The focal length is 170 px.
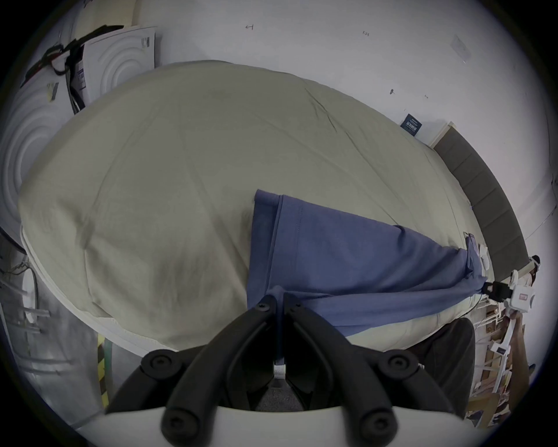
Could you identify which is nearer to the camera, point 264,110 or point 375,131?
point 264,110

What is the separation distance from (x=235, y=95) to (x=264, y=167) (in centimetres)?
26.7

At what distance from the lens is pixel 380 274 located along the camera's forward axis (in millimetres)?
160

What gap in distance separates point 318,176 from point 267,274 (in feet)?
0.52

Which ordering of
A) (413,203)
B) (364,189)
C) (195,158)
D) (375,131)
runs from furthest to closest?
(375,131)
(413,203)
(364,189)
(195,158)

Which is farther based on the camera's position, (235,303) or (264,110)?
(264,110)

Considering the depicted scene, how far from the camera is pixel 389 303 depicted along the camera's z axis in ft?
0.45

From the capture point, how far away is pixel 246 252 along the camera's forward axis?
0.15m

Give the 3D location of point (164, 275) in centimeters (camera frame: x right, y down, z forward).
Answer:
(-10.5, 4.7, 12.2)

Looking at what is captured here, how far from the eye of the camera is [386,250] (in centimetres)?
16.8

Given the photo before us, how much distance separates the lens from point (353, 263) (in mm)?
155

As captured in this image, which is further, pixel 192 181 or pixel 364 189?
pixel 364 189

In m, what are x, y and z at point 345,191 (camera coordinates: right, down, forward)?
(0.098, -0.049, 0.229)

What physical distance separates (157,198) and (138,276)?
0.279 ft

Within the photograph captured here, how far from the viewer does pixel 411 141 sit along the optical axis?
0.62m

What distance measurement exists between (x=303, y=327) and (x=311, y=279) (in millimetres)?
74

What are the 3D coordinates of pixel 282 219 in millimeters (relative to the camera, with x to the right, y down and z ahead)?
(3, -4, 148)

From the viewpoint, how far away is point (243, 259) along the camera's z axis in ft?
0.49

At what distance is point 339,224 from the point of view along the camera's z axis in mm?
160

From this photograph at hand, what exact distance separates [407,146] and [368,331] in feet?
2.46

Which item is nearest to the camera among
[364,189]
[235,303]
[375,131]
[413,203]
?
[235,303]

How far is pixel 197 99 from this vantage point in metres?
0.27

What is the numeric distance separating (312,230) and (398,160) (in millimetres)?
440
